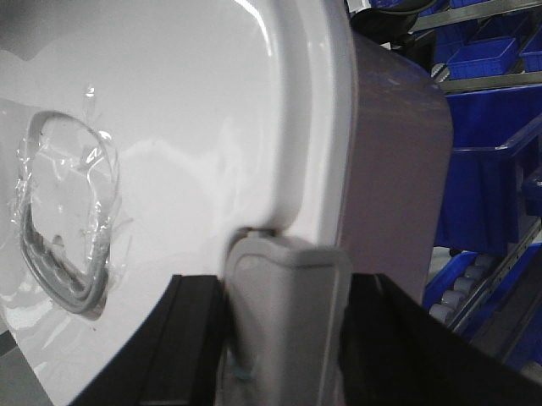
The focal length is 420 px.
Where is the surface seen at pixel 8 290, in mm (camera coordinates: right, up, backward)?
(-176, -67, -281)

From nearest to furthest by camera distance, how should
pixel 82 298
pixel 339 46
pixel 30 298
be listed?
pixel 339 46
pixel 82 298
pixel 30 298

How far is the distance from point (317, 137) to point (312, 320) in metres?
0.047

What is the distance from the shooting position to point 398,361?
0.258 ft

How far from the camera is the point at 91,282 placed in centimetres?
19.4

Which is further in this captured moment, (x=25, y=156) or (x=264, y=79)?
(x=25, y=156)

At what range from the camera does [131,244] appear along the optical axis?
0.557ft

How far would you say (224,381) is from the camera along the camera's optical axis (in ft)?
0.361

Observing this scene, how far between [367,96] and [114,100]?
0.096 meters

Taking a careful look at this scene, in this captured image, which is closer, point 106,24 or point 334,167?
point 334,167

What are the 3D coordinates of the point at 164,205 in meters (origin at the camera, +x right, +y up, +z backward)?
(-0.038, -0.005, -0.150)

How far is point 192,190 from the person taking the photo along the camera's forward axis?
0.448 ft

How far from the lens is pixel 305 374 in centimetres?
9.7

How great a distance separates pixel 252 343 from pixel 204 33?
8.8 centimetres

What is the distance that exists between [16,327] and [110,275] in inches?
6.00

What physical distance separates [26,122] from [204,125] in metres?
0.140

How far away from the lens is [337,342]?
0.321 ft

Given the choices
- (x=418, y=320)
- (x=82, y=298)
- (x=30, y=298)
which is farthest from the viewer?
(x=30, y=298)

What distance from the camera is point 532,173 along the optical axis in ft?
1.888

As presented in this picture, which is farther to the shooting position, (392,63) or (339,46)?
(392,63)

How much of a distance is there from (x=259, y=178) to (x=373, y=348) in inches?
2.11

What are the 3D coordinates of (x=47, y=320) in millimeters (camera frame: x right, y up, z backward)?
(-129, -76, -243)

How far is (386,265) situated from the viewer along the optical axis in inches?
6.56
